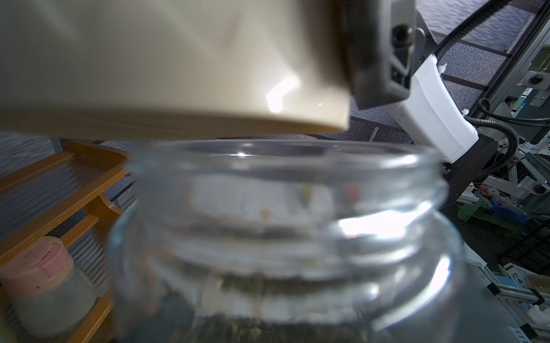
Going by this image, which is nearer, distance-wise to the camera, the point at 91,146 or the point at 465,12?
the point at 91,146

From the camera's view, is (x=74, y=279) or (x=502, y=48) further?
(x=502, y=48)

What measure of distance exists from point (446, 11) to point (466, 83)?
0.209 metres

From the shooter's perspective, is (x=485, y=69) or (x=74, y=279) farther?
(x=485, y=69)

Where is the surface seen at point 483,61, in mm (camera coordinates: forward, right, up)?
(544, 578, 288)

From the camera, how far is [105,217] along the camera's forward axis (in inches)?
14.89

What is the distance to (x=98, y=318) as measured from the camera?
10.30 inches

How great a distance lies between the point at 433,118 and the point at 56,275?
49.0 centimetres

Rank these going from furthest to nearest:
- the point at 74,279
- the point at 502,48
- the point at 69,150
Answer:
1. the point at 502,48
2. the point at 69,150
3. the point at 74,279

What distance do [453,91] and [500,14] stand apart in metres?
0.179

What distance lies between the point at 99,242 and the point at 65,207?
161 mm

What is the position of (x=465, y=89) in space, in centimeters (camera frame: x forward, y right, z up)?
(58.3, 56.6, 23.0)

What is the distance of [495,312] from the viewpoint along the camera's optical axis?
1.930 ft

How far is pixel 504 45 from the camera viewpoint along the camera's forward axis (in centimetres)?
52.1

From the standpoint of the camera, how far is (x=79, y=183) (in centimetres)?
26.8

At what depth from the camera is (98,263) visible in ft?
1.057

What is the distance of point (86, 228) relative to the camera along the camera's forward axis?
0.360 m

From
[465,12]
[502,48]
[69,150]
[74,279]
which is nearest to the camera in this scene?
[74,279]

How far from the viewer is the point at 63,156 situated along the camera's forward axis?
29.7 centimetres

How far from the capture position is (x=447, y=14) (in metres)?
0.490

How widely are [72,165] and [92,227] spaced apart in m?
0.141

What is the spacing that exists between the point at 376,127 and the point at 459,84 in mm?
246

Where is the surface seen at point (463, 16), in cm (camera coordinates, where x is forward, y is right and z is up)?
(48.9, 47.1, 36.8)
